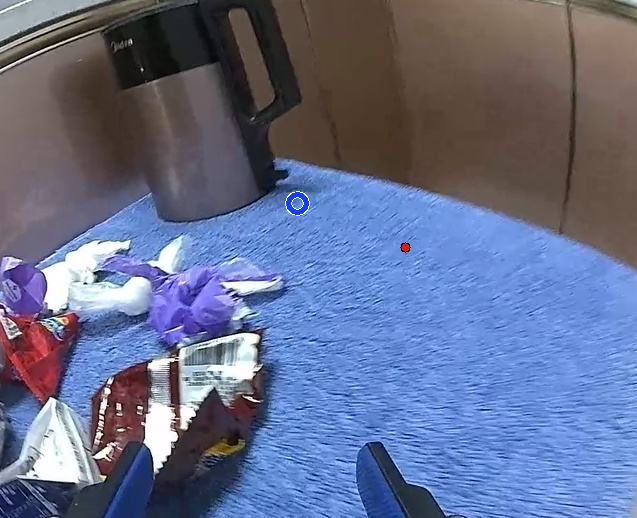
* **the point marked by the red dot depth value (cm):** 31.0
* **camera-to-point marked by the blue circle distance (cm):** 40.7
